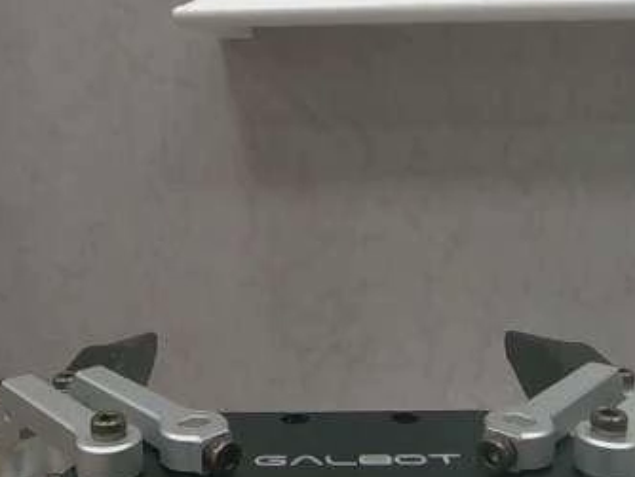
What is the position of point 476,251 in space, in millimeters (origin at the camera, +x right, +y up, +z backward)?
(131, -10, -628)

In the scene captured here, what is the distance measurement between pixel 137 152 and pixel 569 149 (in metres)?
0.363

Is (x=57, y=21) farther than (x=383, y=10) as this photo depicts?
Yes

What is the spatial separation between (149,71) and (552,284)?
38.4 centimetres

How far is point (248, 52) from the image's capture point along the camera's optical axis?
0.621 m

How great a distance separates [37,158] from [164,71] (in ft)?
0.471

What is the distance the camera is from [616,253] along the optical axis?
61.4 centimetres

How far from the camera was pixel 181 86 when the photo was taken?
0.634 meters

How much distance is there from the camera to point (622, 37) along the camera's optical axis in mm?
584

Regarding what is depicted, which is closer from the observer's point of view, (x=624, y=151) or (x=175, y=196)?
(x=624, y=151)

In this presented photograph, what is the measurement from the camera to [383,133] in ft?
2.033

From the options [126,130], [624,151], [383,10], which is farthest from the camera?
[126,130]

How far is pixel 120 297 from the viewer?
0.675 metres

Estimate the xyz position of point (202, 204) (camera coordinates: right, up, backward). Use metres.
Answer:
(-0.100, 0.030, -0.650)

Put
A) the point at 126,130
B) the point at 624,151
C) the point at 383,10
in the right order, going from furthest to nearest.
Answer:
the point at 126,130 → the point at 624,151 → the point at 383,10

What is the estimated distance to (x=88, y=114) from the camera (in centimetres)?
64.9

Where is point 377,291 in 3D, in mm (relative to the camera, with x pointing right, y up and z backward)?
(51, -44, -644)

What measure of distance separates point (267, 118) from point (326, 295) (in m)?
0.159

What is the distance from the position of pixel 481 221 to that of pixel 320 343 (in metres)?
0.173

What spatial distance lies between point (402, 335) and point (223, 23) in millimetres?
303

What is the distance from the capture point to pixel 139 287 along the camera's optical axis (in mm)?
671

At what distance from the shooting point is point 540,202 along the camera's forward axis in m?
0.614

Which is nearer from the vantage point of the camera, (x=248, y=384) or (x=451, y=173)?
(x=451, y=173)
